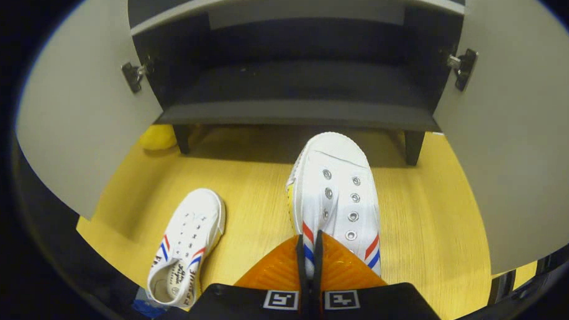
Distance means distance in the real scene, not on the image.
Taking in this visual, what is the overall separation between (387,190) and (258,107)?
0.246 metres

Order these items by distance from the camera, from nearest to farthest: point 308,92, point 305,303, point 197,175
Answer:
1. point 305,303
2. point 308,92
3. point 197,175

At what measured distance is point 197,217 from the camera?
244 mm

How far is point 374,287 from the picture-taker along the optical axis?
0.062 meters

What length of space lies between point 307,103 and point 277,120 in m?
0.054

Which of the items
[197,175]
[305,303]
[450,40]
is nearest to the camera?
[305,303]

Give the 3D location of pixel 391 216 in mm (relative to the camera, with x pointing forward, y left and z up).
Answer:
(251, -154, -96)

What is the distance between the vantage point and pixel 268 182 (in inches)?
12.57

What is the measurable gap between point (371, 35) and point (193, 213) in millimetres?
516

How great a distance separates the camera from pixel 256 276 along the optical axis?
0.286ft

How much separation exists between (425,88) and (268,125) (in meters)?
0.320

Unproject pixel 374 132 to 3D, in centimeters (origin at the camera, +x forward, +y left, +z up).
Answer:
(37.7, -18.7, 6.5)

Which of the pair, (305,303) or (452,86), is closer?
(305,303)

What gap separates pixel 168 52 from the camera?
28.1 cm

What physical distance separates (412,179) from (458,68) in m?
0.222

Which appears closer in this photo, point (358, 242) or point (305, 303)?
point (305, 303)

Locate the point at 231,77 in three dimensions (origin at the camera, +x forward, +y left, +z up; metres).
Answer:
(0.375, 0.117, 0.195)

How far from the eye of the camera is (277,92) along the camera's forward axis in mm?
302

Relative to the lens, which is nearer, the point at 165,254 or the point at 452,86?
the point at 452,86

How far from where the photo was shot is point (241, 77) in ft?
1.204

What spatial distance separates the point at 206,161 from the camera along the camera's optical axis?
0.367 meters

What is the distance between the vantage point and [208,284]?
0.679 ft

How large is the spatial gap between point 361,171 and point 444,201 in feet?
0.726
